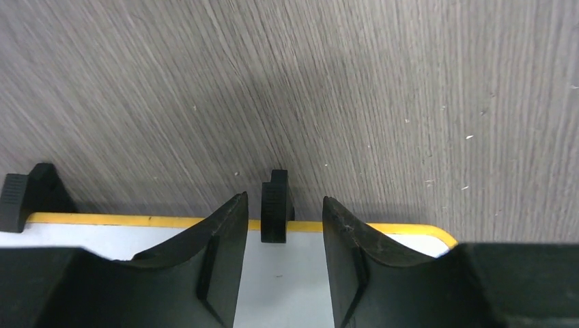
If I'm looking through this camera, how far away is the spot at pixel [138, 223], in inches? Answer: ~6.4in
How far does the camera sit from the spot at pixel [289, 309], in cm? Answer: ~15.1cm
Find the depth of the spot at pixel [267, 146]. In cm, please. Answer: ~16.5cm
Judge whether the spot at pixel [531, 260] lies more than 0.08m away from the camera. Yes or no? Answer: No
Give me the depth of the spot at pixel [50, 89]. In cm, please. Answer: ~15.1cm
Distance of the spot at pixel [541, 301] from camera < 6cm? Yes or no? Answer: Yes
